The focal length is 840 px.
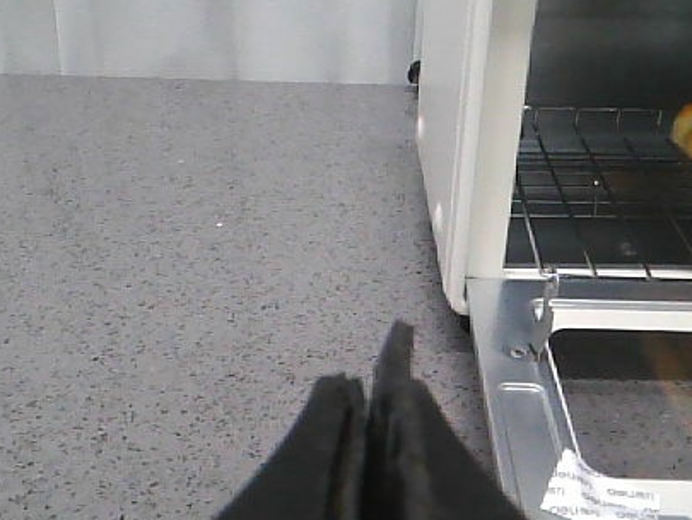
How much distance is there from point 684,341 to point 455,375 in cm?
12.3

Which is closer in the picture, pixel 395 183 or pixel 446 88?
pixel 446 88

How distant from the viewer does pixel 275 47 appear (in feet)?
2.431

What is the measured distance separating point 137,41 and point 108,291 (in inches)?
13.76

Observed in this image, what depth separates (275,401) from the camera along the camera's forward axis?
0.386 meters

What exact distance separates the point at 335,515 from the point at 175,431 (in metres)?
0.300

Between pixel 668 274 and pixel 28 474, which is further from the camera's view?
pixel 668 274

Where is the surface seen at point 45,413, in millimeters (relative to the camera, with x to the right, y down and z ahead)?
(-133, 68, 380)

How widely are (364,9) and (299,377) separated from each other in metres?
0.422

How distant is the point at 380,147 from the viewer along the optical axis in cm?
63.6

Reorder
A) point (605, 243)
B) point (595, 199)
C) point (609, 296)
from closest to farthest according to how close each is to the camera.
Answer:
point (609, 296)
point (605, 243)
point (595, 199)

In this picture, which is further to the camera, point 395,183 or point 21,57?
point 21,57

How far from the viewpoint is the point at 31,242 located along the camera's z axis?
0.508 meters

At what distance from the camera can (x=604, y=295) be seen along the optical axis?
15.31 inches

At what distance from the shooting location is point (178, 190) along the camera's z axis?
57.1 centimetres

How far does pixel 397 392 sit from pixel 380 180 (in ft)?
1.576

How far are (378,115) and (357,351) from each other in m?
0.322

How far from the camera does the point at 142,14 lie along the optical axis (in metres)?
0.727

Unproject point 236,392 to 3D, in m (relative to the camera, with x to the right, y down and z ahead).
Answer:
(-0.051, 0.061, 0.392)

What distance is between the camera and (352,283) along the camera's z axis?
1.550 feet

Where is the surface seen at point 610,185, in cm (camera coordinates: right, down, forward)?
(16.0, -4.5, 50.1)

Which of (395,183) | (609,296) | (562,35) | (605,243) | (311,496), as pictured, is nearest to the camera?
(311,496)

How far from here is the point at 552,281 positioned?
0.393 m
